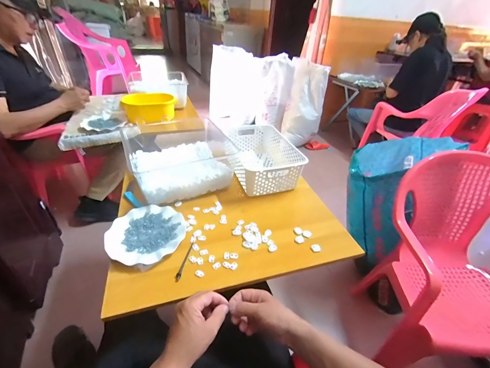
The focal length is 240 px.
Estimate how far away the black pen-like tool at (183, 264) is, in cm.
55.8
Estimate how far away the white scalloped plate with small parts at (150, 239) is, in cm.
60.2
